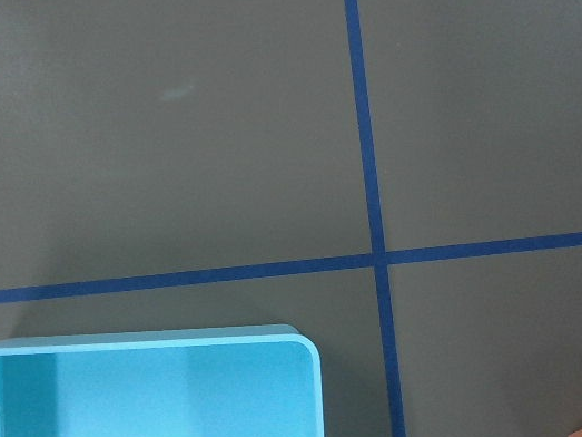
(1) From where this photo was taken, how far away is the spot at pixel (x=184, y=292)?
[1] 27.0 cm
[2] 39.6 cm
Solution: 2
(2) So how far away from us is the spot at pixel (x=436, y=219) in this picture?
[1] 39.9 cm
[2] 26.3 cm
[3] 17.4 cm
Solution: 1
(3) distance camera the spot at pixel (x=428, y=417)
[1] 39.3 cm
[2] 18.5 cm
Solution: 1
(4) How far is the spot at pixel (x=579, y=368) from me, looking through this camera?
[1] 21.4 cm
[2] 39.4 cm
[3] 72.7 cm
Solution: 2
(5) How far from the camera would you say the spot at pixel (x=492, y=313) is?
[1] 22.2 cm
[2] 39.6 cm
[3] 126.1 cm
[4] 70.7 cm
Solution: 2
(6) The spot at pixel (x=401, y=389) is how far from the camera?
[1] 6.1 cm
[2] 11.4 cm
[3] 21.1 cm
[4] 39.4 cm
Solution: 4
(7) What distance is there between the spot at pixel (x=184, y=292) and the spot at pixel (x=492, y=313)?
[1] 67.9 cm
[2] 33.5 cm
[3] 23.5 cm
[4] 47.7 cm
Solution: 3
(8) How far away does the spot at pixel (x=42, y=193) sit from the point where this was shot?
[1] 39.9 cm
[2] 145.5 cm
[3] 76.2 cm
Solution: 1
